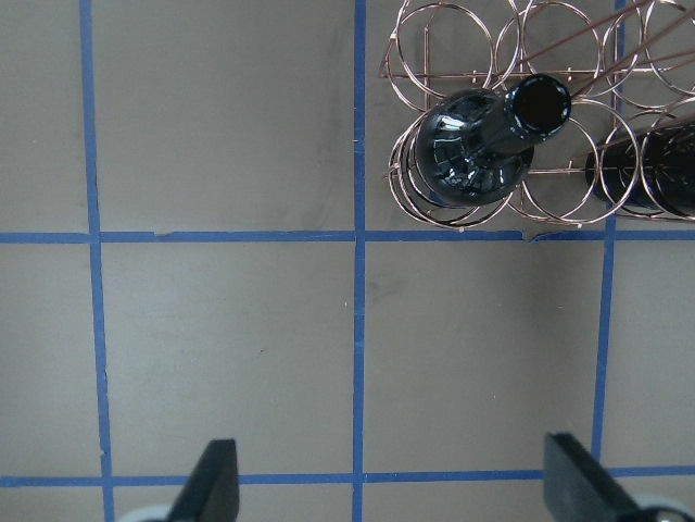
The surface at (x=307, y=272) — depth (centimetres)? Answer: 47.0 centimetres
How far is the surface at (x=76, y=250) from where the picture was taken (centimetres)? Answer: 46.1 centimetres
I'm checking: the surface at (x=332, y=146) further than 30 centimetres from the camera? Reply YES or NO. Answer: YES
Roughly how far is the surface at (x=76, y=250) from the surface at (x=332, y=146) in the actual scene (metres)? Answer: 0.254 metres
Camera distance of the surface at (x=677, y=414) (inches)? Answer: 19.6 inches
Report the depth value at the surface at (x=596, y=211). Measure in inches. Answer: 18.5 inches
